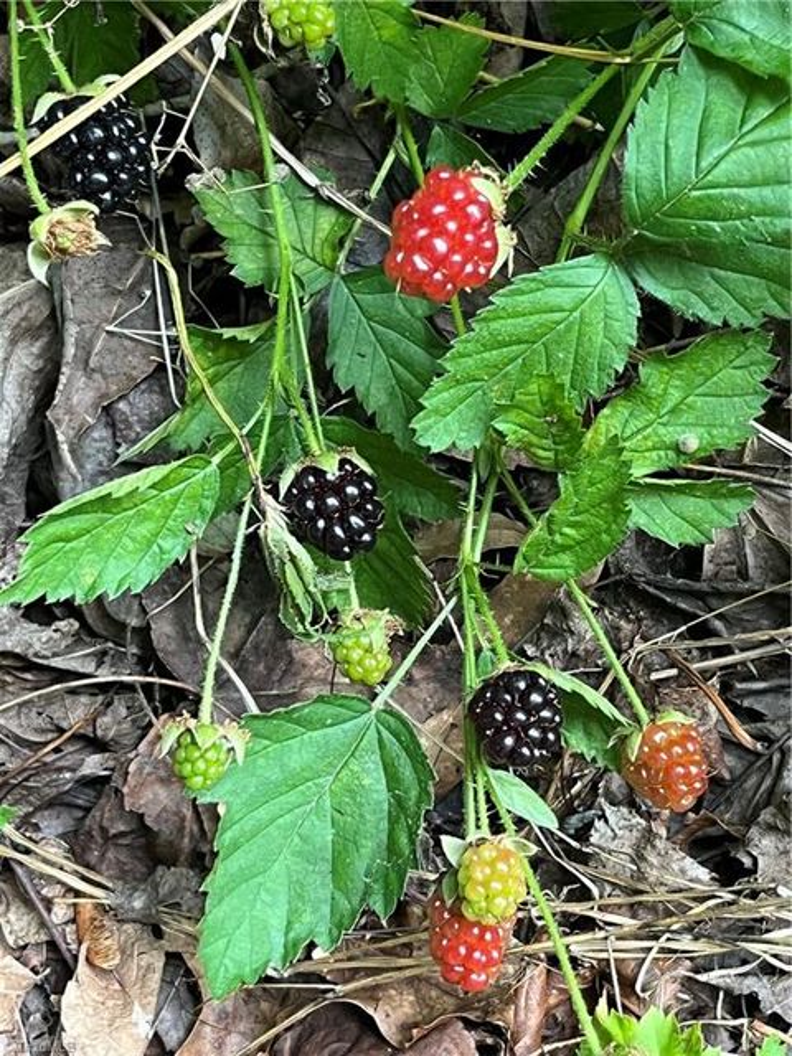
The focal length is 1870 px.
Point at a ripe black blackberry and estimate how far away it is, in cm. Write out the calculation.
Position in the image: (101, 152)
Edge pixels: (66, 99), (131, 200)
Span in the image = √((131 - 66)² + (200 - 99)²) = 120 px
True span ≈ 1.9 cm
Depth = focal length · true span / span in the image = 1870 · 1.9 / 120 = 29.6 cm
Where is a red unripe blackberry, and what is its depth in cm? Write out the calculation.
Position in the image: (443, 236)
Edge pixels: (421, 296), (469, 169)
Span in the image = √((469 - 421)² + (296 - 169)²) = 136 px
True span ≈ 2.0 cm
Depth = focal length · true span / span in the image = 1870 · 2.0 / 136 = 27.5 cm
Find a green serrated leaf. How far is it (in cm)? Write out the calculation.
Position in the image: (311, 835)
Edge pixels: (215, 997), (383, 710)
Span in the image = √((383 - 215)² + (997 - 710)²) = 333 px
True span ≈ 5.4 cm
Depth = focal length · true span / span in the image = 1870 · 5.4 / 333 = 30.3 cm
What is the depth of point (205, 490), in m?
0.292
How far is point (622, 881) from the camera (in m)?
0.339
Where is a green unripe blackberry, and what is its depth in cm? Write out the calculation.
Position in the image: (490, 881)
Edge pixels: (489, 923), (492, 840)
Span in the image = √((492 - 489)² + (923 - 840)²) = 83 px
True span ≈ 1.2 cm
Depth = focal length · true span / span in the image = 1870 · 1.2 / 83 = 27.0 cm
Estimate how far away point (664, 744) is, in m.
0.296
